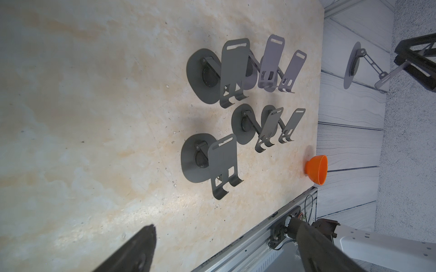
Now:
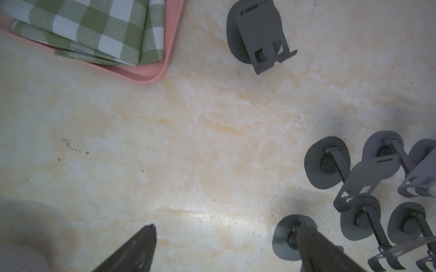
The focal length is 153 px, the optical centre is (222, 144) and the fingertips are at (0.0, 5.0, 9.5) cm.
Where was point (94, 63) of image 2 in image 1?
out of view
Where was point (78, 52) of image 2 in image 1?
out of view
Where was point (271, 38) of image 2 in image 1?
out of view
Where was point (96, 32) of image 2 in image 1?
out of view
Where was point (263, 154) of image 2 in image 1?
[136, 69]
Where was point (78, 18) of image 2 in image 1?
out of view
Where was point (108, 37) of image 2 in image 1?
out of view
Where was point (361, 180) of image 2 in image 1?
[232, 71]
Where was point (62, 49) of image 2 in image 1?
out of view
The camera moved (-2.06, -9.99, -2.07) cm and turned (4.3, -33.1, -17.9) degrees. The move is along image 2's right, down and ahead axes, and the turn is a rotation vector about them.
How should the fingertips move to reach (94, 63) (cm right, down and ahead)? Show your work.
Match in image 1: out of view, so can't triangulate
Estimated depth: about 18.8 cm
Right of the camera: about -15.9 cm
Down from the camera: about -9.4 cm
Offset = (right, down, depth) - fingertips = (-15.9, -9.4, 18.8) - (0.0, 5.0, 9.5) = (-15.9, -14.4, 9.3) cm
Would the fingertips close on that exact spot? no
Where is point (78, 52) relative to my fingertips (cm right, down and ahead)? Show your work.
Match in image 1: out of view, so can't triangulate
Estimated depth: about 18.1 cm
Right of the camera: about -17.2 cm
Down from the camera: about -10.2 cm
Offset = (right, down, depth) - fingertips = (-17.2, -10.2, 18.1) - (0.0, 5.0, 9.5) = (-17.2, -15.2, 8.6) cm
Would the fingertips close on that exact spot? no
